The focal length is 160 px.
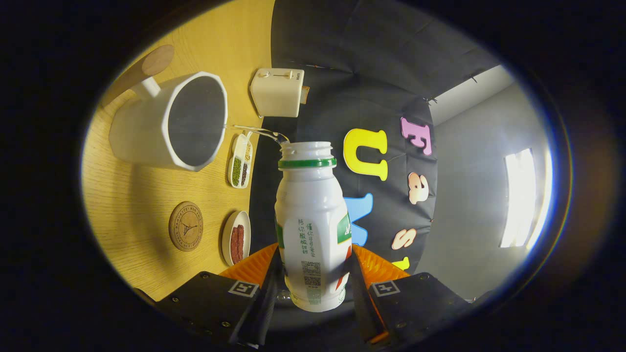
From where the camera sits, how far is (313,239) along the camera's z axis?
88mm

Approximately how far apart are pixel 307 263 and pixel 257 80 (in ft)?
1.918

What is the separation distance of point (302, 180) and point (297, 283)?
9.0cm

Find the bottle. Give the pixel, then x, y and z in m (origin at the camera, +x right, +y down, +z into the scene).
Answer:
[313,230], at (-0.002, 0.031, 0.087)

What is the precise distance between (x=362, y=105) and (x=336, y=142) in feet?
1.148

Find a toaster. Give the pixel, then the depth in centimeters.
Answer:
(277, 92), 43.4 centimeters

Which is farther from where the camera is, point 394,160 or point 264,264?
point 394,160

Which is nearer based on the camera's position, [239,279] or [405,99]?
[239,279]

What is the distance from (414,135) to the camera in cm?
91.2

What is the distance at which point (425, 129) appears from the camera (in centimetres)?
93.1

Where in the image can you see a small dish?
[236,238]

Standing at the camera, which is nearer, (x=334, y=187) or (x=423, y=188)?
(x=334, y=187)

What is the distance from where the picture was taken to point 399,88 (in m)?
0.827

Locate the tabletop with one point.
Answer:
(132, 215)

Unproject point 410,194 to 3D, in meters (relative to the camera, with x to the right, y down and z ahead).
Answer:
(0.585, 0.088, 0.879)

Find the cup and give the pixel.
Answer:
[168,122]

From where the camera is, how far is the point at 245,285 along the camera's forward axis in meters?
0.062

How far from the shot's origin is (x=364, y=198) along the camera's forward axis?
32.96 inches

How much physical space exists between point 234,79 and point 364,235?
3.198 feet

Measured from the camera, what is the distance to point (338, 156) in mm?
827

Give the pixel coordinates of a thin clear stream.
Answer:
(257, 131)

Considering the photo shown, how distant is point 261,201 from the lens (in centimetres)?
74.6

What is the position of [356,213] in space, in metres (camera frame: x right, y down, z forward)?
(0.216, 0.193, 0.826)
